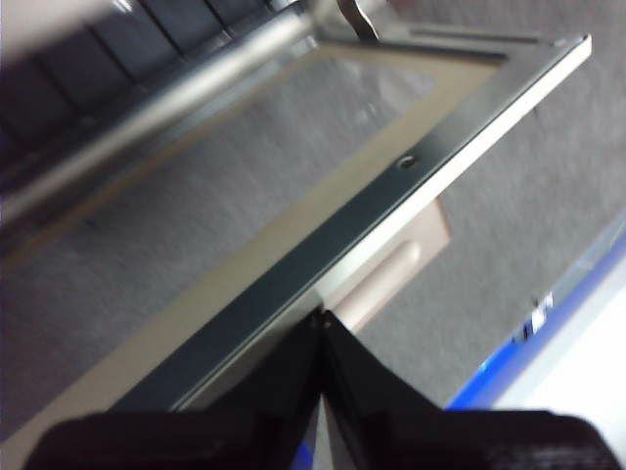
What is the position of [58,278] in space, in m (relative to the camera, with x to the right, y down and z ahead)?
(-0.155, 0.025, 0.263)

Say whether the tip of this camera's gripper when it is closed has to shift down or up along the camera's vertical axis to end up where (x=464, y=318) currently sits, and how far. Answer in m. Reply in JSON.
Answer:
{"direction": "down", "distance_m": 0.035}

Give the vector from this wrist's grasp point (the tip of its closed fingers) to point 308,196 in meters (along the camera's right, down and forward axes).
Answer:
(-0.005, -0.043, 0.028)

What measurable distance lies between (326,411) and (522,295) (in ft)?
0.980

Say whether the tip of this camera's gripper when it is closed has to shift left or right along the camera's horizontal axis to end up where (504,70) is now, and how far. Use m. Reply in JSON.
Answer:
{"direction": "right", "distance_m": 0.060}

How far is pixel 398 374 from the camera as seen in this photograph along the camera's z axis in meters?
0.328

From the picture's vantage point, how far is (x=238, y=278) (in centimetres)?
13.1

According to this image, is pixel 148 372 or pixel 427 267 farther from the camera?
pixel 427 267

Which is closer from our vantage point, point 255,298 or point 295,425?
point 295,425

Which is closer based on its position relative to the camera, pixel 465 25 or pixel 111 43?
pixel 111 43

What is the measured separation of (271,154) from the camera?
30.6 centimetres

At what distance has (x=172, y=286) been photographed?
0.282m

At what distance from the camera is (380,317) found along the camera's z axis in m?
0.325

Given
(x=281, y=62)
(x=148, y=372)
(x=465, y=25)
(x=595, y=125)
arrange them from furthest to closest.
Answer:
1. (x=595, y=125)
2. (x=465, y=25)
3. (x=281, y=62)
4. (x=148, y=372)

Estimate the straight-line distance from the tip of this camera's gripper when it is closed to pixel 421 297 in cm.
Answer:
22.7

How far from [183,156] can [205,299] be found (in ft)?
0.587

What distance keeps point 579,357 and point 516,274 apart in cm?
9.6

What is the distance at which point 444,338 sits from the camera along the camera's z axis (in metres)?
0.341

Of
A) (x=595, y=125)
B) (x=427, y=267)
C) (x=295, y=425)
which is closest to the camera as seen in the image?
(x=295, y=425)

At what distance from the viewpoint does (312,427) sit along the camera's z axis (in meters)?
0.108

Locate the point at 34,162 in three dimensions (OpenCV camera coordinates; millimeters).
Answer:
(-166, -43, 259)

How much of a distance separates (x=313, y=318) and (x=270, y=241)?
3.2cm

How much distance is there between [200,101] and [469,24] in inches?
8.99

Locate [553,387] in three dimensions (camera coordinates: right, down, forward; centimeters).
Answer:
(19.4, 12.6, 37.2)

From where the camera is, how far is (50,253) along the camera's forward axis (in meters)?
0.263

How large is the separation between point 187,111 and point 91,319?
142 millimetres

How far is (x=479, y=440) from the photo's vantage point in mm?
53
